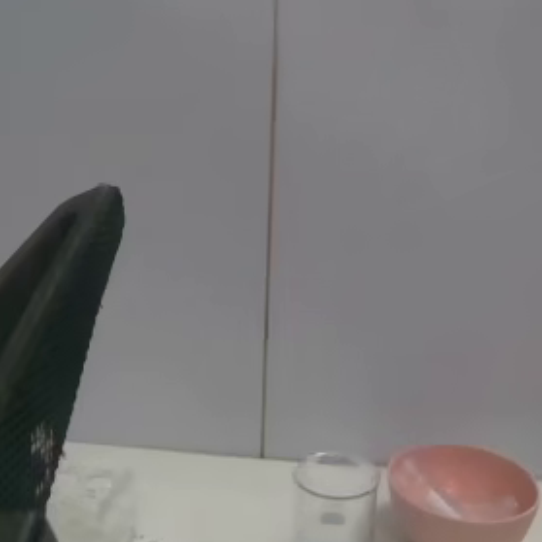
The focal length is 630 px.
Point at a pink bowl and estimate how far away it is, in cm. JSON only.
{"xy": [465, 494], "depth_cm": 67.5}
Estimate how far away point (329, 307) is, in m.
0.756
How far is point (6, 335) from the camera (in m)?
0.086
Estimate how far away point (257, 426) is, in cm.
79.1
